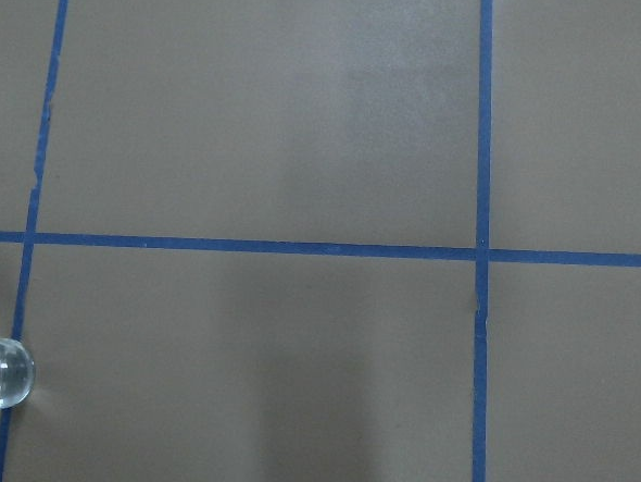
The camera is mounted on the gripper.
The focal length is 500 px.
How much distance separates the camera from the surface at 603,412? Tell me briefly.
Approximately 38.2 centimeters.
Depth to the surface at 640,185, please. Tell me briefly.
About 39.9 centimeters from the camera.
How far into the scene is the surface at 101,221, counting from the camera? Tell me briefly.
Around 45.7 centimeters.
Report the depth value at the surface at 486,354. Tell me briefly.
39.8 centimeters, roughly.
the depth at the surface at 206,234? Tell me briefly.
Somewhere near 44.2 centimeters.
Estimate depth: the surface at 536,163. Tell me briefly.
Roughly 41.2 centimeters from the viewpoint.
